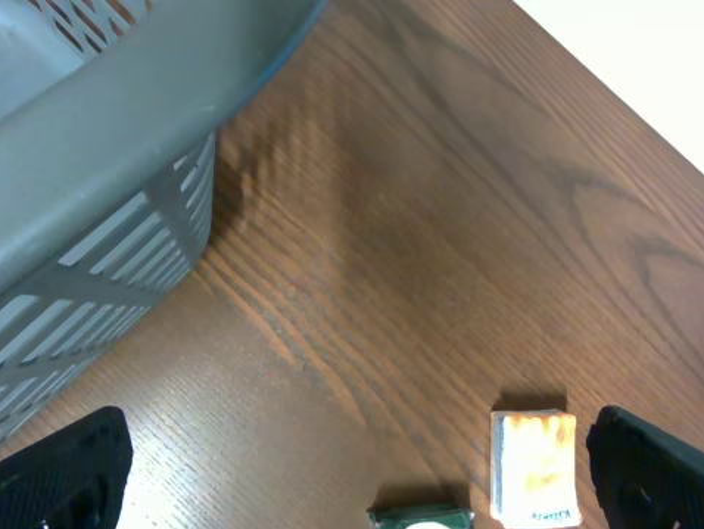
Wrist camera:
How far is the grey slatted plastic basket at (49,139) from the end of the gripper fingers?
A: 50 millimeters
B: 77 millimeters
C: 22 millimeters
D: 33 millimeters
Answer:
B: 77 millimeters
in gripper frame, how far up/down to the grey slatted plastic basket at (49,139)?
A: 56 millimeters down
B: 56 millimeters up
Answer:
B: 56 millimeters up
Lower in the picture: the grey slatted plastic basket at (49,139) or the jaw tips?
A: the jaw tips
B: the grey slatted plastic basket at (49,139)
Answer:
A: the jaw tips
